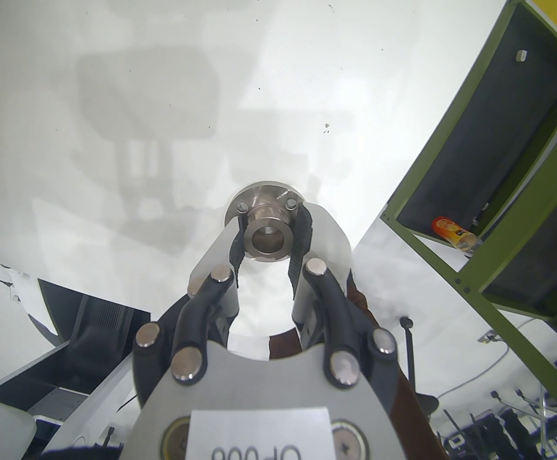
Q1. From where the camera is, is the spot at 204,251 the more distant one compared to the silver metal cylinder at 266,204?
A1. yes

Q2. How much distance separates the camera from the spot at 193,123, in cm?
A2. 11.4 centimeters

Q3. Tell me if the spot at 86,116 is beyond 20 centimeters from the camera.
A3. no

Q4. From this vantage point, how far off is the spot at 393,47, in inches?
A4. 3.7 inches

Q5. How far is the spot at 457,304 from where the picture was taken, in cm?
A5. 104.5 centimeters

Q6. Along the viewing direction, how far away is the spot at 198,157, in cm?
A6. 12.3 centimeters

